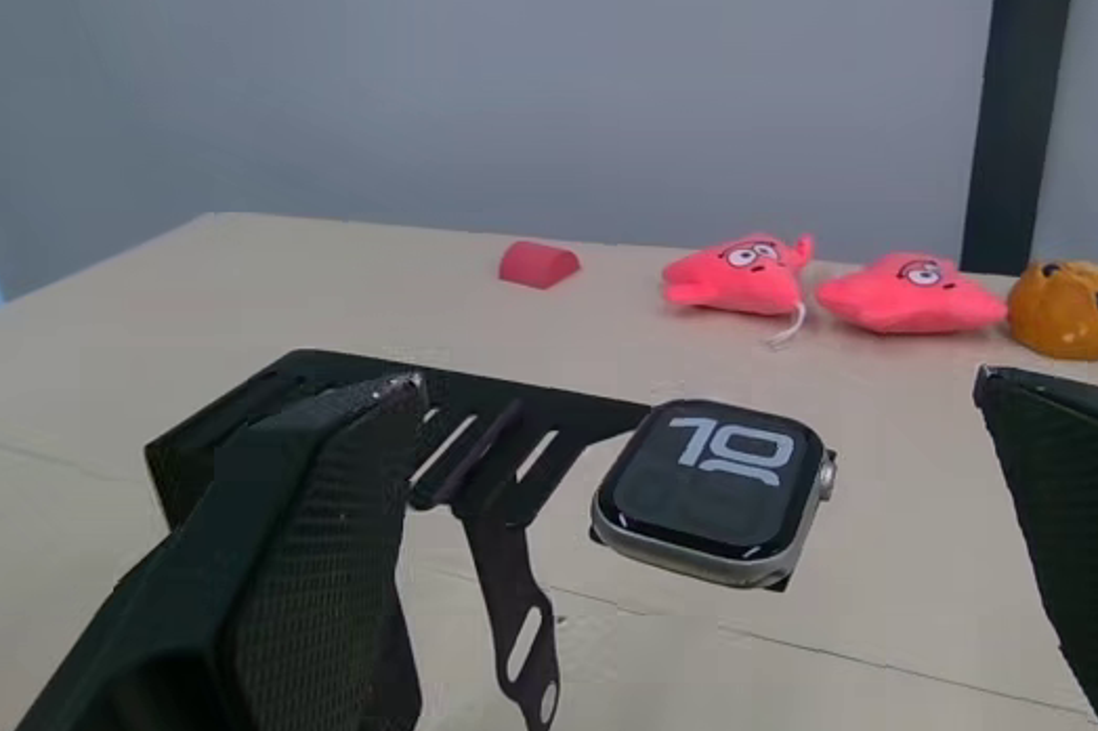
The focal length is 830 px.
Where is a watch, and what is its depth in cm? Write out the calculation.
Pixel: (710, 492)
Opposite edges: (616, 461), (813, 520)
Apparent size = sqrt((813 - 616)**2 + (520 - 461)**2) = 206 px
Actual size ~ 3.5 cm
Depth = focal length * actual size / apparent size = 830 * 3.5 / 206 = 14.1 cm
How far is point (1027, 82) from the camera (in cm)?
68.6
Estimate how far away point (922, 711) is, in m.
0.300
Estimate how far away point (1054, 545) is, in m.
0.089
